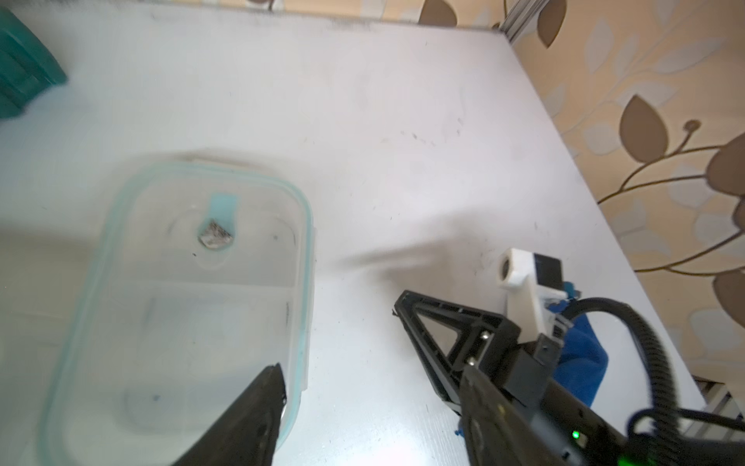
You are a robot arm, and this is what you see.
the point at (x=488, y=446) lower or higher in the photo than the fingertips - Lower.
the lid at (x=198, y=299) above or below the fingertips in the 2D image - Above.
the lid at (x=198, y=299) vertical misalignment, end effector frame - Down 7.1 cm.
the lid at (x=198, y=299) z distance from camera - 23.8 cm.
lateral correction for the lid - Left.
